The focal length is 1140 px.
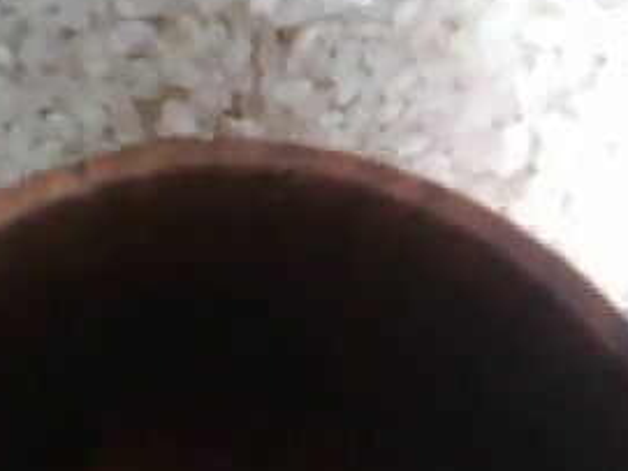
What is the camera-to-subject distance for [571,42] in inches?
5.80

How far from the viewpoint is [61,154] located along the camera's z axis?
0.407 ft

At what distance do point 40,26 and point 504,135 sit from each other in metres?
0.060

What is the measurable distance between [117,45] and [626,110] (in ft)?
0.241

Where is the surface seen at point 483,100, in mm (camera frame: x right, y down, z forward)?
(20, -16, 141)

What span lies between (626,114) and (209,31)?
0.064 m

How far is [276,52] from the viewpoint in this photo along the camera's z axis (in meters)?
0.127

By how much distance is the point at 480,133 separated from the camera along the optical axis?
14.3 cm

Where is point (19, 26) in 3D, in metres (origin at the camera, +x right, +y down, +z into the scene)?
(-0.030, -0.021, 0.115)

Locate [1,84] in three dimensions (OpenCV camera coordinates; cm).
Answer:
(-3.2, -1.6, 11.7)

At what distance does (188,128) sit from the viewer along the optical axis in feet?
0.417

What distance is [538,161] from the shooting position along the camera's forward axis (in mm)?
151

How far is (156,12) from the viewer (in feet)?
0.390

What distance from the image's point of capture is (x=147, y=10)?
4.65 inches

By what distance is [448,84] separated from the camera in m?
0.138
